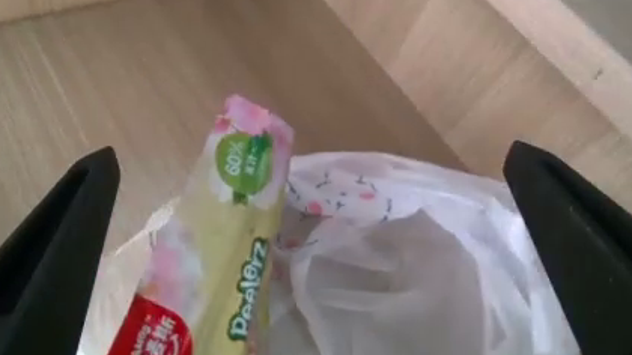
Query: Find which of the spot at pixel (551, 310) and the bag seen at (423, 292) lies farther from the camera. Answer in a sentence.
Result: The bag seen at (423, 292) is the farther one.
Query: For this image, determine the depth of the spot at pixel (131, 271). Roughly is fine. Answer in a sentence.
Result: I'd estimate 11 inches.
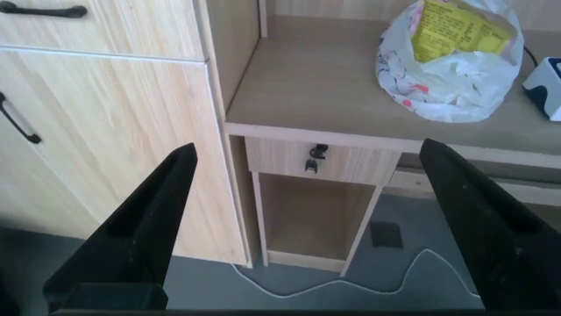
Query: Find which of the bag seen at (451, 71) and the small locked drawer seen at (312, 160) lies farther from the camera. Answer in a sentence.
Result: The small locked drawer is the farther one.
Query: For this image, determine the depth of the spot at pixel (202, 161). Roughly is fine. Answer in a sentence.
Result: I'd estimate 24 inches.
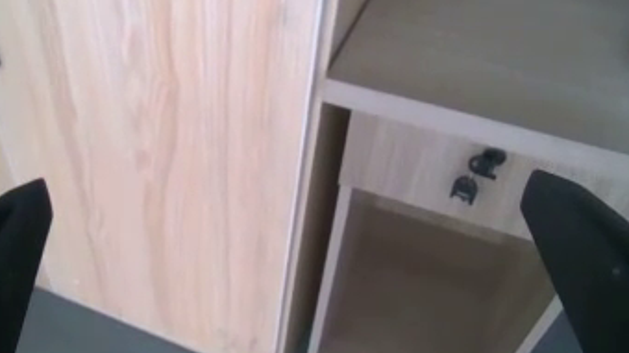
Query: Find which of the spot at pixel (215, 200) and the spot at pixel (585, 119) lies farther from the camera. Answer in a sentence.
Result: The spot at pixel (215, 200) is the farther one.
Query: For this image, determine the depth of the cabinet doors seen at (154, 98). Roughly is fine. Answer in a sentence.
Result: I'd estimate 27 inches.
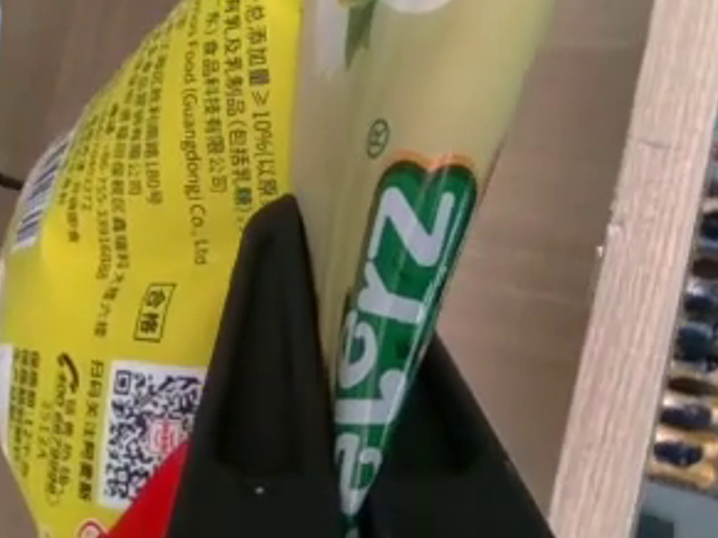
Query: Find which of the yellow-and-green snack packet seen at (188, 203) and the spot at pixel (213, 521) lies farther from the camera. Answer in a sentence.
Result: The yellow-and-green snack packet seen at (188, 203) is the farther one.
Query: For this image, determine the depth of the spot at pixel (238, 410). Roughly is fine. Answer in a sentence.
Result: I'd estimate 3 inches.
